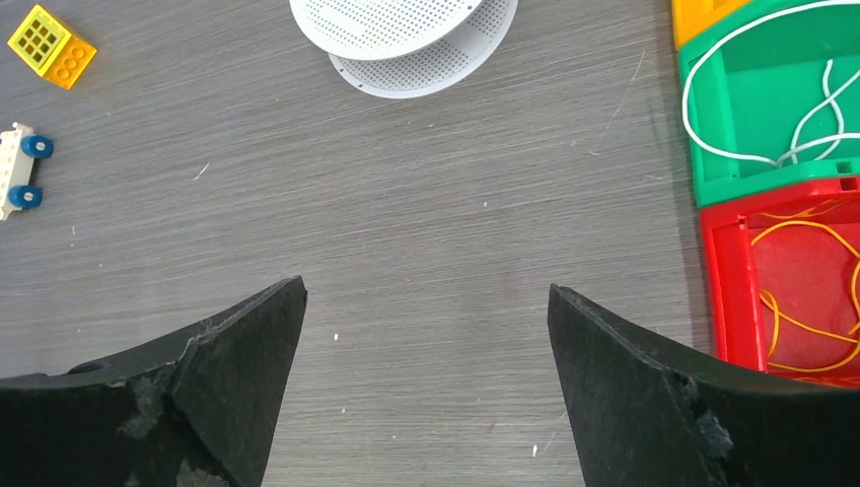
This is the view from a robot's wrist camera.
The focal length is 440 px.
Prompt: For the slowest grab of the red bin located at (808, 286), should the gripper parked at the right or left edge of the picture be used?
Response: left

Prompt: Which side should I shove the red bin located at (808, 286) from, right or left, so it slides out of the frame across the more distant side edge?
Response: right

